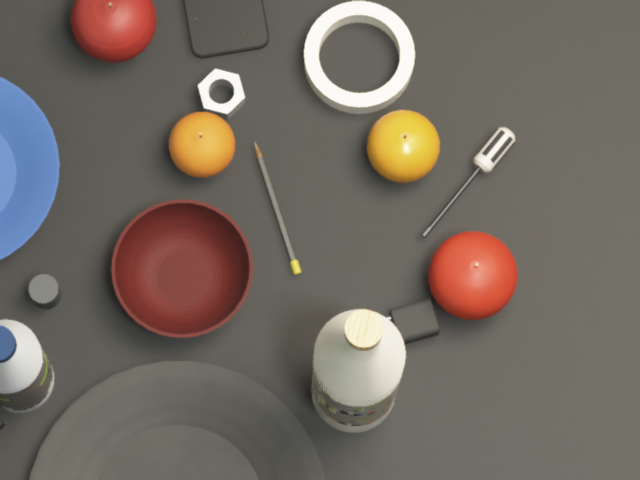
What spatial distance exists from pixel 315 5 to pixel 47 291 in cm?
37.0

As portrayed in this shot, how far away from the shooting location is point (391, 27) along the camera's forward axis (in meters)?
2.25

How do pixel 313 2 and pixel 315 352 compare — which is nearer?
pixel 315 352

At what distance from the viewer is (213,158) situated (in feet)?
7.21

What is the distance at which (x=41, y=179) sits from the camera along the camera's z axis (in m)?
2.22

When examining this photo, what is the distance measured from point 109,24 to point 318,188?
24.3 centimetres

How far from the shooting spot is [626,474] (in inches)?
86.07

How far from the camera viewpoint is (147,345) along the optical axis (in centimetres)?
220.6

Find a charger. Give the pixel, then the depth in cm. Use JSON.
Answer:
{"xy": [415, 321], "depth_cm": 218.9}

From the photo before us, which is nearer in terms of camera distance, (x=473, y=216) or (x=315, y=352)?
(x=315, y=352)

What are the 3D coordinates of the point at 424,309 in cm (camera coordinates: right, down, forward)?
(9.4, 6.2, 219.2)

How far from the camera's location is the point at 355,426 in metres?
2.15

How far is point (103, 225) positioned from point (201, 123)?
0.13m

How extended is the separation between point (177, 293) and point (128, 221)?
82 millimetres

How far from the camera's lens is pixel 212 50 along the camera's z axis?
2.26m

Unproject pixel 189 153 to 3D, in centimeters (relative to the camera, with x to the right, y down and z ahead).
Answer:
(-11.7, -7.8, 219.4)

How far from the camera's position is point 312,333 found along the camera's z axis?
7.253 ft
